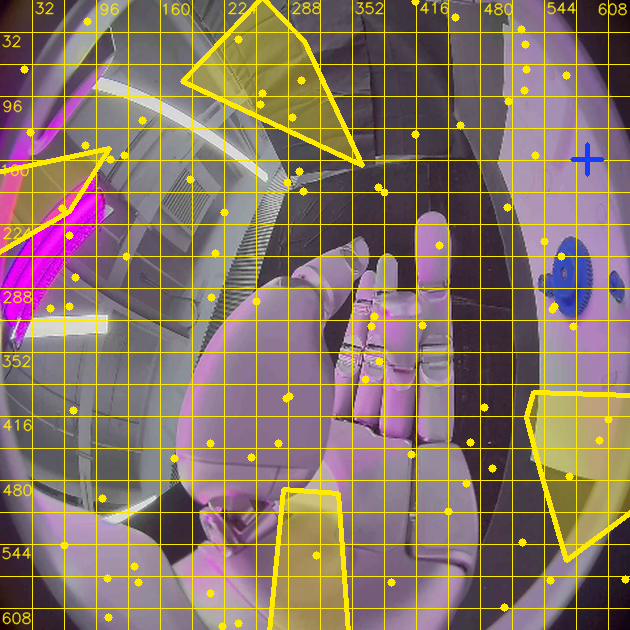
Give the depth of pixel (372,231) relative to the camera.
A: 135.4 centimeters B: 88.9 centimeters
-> B
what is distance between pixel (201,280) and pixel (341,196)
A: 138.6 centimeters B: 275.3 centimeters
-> A
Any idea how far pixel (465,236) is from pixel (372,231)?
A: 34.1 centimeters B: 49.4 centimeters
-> B
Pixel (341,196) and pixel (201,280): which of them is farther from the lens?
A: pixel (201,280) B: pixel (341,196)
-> A
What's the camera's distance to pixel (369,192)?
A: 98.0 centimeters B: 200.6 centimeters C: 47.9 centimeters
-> A
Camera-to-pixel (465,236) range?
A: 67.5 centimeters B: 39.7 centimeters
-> A
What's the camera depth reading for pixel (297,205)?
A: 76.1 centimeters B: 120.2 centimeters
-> B
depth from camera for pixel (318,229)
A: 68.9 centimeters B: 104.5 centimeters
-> B
